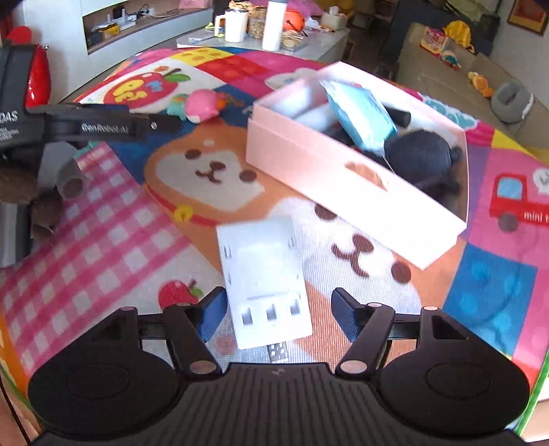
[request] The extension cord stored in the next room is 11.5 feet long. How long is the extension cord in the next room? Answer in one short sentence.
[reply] The extension cord is 11.5 feet long.
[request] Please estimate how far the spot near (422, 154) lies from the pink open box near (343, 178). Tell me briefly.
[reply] Around 3.6 inches.
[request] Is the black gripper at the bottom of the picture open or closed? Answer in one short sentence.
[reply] The gripper is open.
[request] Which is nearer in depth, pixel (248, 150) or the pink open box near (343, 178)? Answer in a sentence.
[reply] The pink open box near (343, 178) is nearer.
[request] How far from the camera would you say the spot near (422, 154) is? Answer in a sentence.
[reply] That's 8.1 inches.
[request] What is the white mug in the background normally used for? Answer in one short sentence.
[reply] It is normally used for drinking hot or cold drinks.
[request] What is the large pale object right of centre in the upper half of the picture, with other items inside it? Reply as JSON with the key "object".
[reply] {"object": "open box"}
